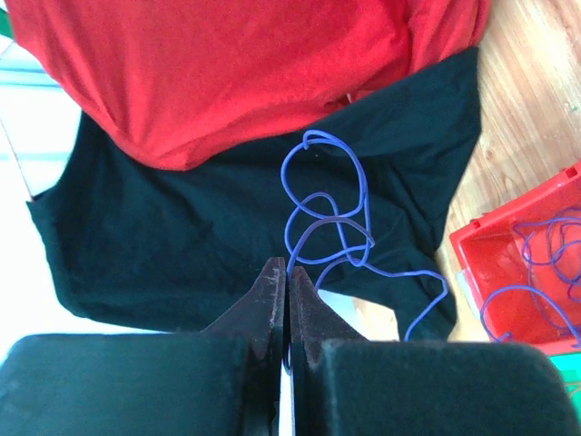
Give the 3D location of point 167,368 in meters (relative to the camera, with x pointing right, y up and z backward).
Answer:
(-0.010, -0.013, -0.033)

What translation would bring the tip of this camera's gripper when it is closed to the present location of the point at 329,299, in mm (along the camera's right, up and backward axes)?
(65, -114, -498)

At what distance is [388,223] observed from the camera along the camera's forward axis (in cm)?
47.8

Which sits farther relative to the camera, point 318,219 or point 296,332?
point 318,219

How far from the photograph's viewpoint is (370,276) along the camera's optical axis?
0.472 metres

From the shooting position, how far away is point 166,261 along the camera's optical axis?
0.412 metres

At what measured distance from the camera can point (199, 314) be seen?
0.429 meters

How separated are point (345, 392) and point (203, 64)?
38.1 cm

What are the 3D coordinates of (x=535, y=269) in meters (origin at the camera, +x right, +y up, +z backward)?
(0.237, -0.050, -0.375)

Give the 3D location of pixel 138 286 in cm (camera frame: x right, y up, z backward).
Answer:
(-15.5, -7.0, -39.8)

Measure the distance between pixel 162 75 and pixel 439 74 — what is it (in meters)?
0.267

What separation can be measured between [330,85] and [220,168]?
0.148 meters

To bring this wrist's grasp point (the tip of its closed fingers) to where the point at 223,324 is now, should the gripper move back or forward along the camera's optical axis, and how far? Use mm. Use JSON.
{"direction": "back", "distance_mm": 63}

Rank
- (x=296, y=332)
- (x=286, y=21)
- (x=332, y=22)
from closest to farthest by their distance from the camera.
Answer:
(x=296, y=332)
(x=286, y=21)
(x=332, y=22)

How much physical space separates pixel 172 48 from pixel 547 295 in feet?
1.353

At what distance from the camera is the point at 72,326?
49.7 cm

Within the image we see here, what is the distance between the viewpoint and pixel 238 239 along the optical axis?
0.443 metres

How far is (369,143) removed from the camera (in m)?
0.443

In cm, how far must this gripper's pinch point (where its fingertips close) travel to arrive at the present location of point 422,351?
11.6

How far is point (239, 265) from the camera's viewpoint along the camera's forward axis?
449mm

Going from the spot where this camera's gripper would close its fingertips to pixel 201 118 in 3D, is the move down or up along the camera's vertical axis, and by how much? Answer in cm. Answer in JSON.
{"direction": "up", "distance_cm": 11.9}

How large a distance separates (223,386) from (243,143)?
1.387 ft

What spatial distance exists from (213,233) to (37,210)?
16.8 centimetres

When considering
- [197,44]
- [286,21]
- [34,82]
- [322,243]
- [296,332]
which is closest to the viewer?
[296,332]

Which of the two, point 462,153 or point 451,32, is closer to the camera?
point 451,32

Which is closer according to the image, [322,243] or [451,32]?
[451,32]

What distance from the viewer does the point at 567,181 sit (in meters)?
0.274
